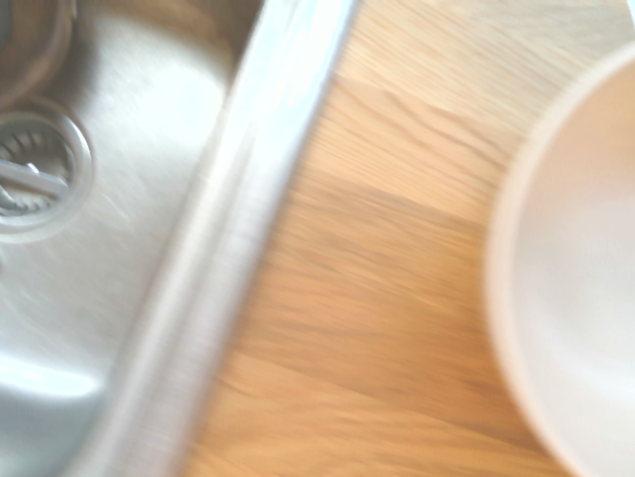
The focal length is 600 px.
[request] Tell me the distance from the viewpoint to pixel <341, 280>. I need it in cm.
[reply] 28.7 cm
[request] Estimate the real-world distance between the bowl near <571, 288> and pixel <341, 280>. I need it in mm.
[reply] 106 mm
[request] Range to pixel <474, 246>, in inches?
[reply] 11.5 in
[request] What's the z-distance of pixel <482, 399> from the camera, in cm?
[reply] 29.1 cm
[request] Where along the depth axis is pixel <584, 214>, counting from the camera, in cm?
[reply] 28.0 cm
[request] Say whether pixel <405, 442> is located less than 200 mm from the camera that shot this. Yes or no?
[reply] no
